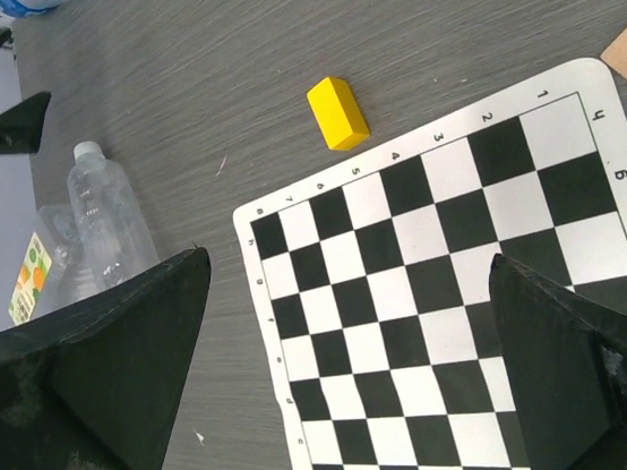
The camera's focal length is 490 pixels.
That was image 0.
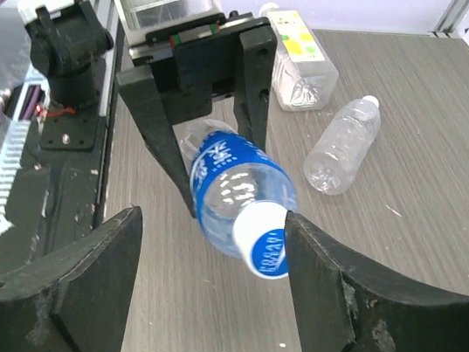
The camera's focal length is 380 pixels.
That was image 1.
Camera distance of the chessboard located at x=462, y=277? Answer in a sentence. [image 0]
The chessboard located at x=462, y=277 sits about 341 mm away.
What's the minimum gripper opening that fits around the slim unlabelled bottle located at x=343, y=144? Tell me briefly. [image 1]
About 62 mm.
